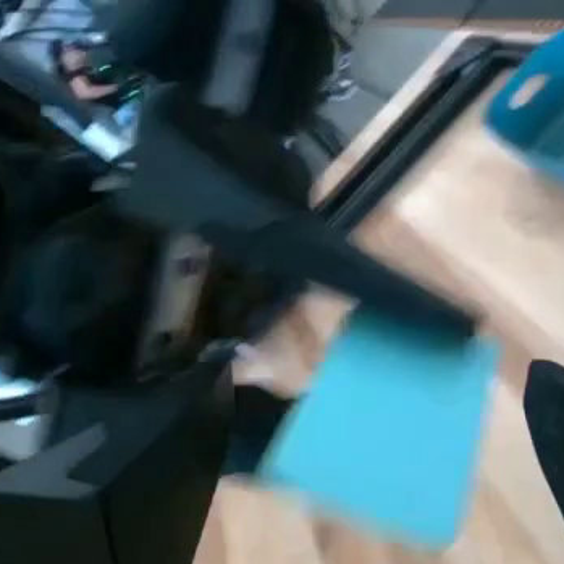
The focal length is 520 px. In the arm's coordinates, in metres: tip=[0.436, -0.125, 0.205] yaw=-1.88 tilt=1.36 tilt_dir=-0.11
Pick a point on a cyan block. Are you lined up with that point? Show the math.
Cyan block: pixel (382, 427)
Where the gripper would land if lowered vertically: (383, 384)
Error right in the image ≈ 0.005 m
Error up in the image ≈ -0.019 m
Image right, in the arm's axes = (cos(yaw), sin(yaw)) = (cos(-1.88), sin(-1.88)) = (-0.304, -0.953)
Image up, in the arm's axes = (-sin(yaw), cos(yaw)) = (0.953, -0.304)
Move = error right × image right + error up × image up = 0.005 × (-0.304, -0.953) + (-0.019) × (0.953, -0.304) = (-0.020, 0.001) m
Target = tip + move = (0.436, -0.125) + (-0.020, 0.001) = (0.416, -0.124) m
Length of the move = √((-0.020)² + 0.001²) = 0.02002 m
Lined up (within 0.02 m)? 0.02002 ≥ 0.02, so no
